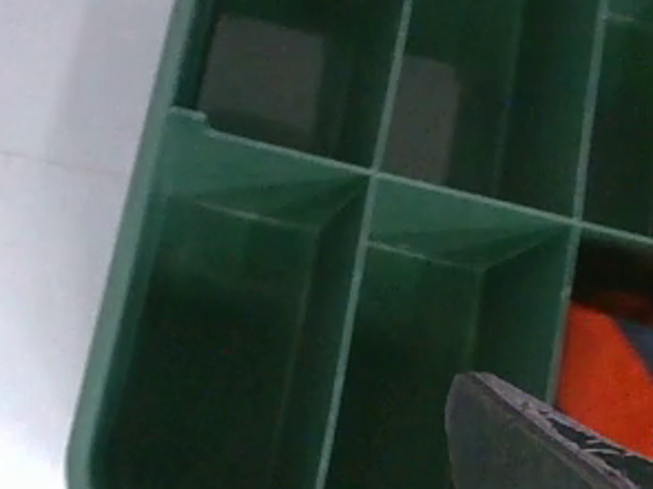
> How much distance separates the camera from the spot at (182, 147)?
27.5 centimeters.
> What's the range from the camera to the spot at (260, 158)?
27.4 centimeters.
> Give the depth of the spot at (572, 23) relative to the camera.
32.2 centimeters.
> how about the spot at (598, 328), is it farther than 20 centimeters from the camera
Yes.
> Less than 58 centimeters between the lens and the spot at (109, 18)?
Yes.
